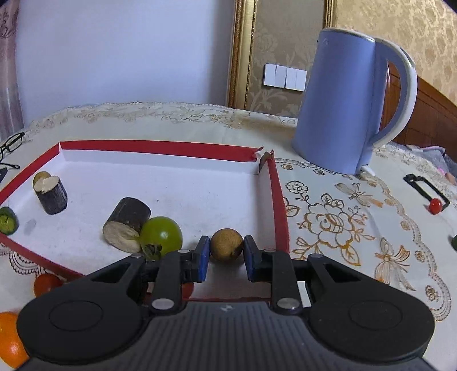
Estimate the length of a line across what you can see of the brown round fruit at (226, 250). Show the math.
True span ≈ 2.2 cm
Endpoints: (226, 228), (226, 262)
Span in pixels = 262 - 228 = 34 px
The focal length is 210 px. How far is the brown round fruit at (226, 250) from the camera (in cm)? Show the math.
Distance from the camera = focal length * true span / span in pixels = 210 * 2.2 / 34 = 13.6 cm
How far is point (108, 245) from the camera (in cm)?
15.8
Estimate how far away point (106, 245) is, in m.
0.158
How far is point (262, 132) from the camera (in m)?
0.412
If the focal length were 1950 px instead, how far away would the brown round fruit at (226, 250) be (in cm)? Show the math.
Distance from the camera = focal length * true span / span in pixels = 1950 * 2.2 / 34 = 126.2 cm
